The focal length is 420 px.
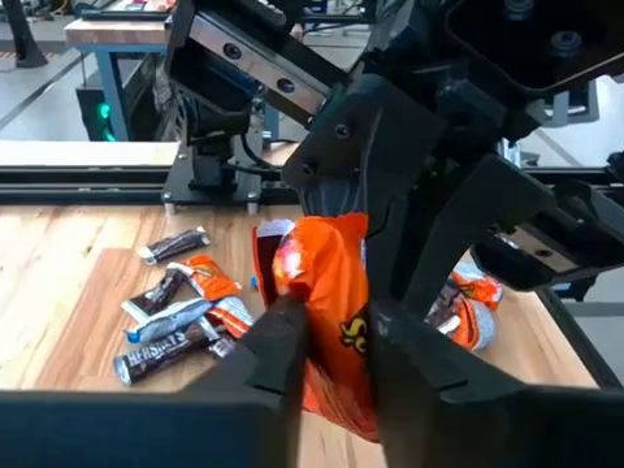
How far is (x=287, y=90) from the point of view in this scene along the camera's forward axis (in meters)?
0.143

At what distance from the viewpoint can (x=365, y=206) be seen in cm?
12.1

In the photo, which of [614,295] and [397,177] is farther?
[614,295]

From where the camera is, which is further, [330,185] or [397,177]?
[330,185]

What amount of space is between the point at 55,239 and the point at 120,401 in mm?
542

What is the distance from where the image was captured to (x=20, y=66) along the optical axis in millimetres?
3610

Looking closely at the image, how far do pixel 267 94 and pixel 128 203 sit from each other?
462mm

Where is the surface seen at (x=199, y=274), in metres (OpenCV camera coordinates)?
(-0.116, 0.042, 0.430)

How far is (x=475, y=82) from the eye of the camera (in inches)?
5.40

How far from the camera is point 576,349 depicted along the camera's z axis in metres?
0.402

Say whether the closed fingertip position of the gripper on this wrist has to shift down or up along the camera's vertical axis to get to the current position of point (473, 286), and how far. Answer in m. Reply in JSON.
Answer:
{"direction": "down", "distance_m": 0.033}

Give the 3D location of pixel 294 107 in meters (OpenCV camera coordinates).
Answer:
(-0.006, -0.045, 0.150)

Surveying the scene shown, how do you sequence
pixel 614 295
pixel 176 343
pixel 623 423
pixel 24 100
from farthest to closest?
pixel 24 100
pixel 614 295
pixel 176 343
pixel 623 423

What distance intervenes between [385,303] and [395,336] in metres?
0.016

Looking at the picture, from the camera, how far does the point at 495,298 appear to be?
1.374 ft

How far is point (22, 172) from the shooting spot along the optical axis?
575 mm

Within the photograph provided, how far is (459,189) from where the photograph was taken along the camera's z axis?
13.0 centimetres

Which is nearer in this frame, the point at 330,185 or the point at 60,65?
the point at 330,185

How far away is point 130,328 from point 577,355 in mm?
420

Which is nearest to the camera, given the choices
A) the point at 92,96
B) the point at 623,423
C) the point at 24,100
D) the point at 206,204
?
the point at 623,423

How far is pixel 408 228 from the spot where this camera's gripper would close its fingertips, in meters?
0.044

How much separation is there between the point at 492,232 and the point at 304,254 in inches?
3.04

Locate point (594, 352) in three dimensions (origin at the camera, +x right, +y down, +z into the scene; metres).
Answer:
(0.265, 0.112, 0.399)

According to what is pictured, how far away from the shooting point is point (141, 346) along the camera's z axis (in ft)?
1.236

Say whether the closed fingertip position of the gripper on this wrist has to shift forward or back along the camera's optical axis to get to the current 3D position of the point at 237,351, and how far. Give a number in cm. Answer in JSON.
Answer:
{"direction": "back", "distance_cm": 3.9}

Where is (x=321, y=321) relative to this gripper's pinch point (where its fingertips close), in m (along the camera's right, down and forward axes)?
(-0.004, -0.001, -0.020)

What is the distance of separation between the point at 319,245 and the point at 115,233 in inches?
18.81
